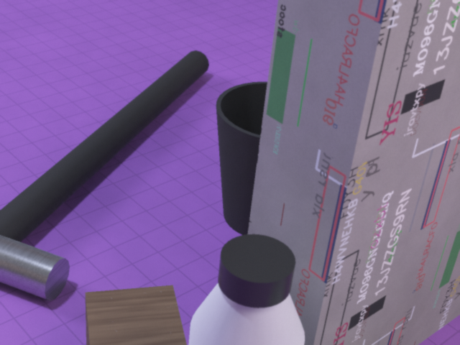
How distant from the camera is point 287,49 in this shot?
0.303 meters

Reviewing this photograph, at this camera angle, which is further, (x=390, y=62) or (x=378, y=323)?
(x=378, y=323)

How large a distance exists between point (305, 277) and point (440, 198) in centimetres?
8.3

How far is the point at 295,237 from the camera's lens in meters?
0.336

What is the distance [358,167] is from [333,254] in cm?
4.3

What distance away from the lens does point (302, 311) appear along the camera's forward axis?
349mm

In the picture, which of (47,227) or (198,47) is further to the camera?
(198,47)

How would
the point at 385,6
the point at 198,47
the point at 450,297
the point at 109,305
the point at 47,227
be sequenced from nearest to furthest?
the point at 385,6 → the point at 109,305 → the point at 450,297 → the point at 47,227 → the point at 198,47

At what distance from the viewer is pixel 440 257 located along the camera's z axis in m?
0.405

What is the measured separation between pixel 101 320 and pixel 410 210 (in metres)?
0.162

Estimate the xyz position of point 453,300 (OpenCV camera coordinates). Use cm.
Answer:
(13.6, 7.7, 45.2)

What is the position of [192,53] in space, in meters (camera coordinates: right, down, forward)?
(-0.036, -0.113, 0.710)

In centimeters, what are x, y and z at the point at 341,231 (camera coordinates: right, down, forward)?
(4.7, 2.5, 31.6)

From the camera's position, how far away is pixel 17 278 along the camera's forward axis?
0.442 m

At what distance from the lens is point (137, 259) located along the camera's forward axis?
0.491m

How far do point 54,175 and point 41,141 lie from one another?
93 mm

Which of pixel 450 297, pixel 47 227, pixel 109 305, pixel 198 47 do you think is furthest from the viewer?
pixel 198 47

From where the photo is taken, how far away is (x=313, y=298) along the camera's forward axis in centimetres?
34.0

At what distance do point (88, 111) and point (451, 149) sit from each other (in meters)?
0.379

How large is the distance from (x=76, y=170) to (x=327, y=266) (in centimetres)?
26.1

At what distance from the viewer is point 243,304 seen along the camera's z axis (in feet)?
0.950

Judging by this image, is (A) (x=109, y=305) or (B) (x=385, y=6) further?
(A) (x=109, y=305)

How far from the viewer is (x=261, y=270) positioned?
289 mm
